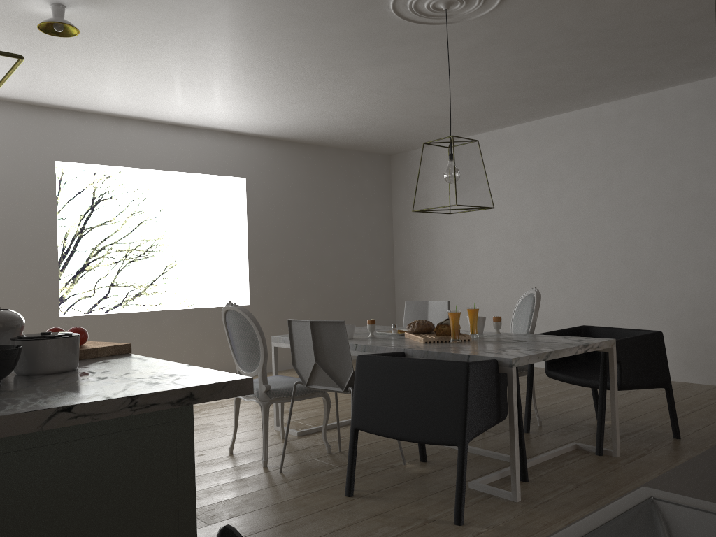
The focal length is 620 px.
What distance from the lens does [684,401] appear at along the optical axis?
168 inches

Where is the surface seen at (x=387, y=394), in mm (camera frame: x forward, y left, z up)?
(2598, -125, -526)

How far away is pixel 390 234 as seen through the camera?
7.42 metres

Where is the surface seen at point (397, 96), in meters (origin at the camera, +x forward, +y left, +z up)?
(5.01, -0.32, 1.39)

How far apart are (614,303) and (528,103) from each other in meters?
1.89

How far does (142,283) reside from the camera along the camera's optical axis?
585 centimetres

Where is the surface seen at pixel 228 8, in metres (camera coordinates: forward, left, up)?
(3.28, 0.68, 1.37)

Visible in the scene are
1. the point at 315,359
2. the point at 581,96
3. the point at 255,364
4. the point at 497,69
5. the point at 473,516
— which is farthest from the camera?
the point at 581,96

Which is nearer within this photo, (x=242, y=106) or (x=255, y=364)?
(x=255, y=364)

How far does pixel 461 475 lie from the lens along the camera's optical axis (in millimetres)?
2324

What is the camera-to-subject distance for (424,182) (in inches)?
278

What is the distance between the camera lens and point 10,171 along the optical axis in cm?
478

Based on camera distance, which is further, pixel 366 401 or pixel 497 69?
pixel 497 69

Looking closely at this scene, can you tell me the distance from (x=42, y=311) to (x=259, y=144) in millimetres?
2571

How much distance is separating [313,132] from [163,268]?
198 centimetres

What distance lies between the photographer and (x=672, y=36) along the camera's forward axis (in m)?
3.88

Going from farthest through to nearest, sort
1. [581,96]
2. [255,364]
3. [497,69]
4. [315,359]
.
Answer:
[581,96] > [497,69] > [255,364] > [315,359]

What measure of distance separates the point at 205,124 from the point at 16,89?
5.29 feet

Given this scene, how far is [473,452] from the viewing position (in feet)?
10.5

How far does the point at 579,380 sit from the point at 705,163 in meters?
2.48

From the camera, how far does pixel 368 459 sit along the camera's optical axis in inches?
124

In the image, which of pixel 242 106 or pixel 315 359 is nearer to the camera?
pixel 315 359

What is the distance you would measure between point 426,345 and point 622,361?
1.03 m
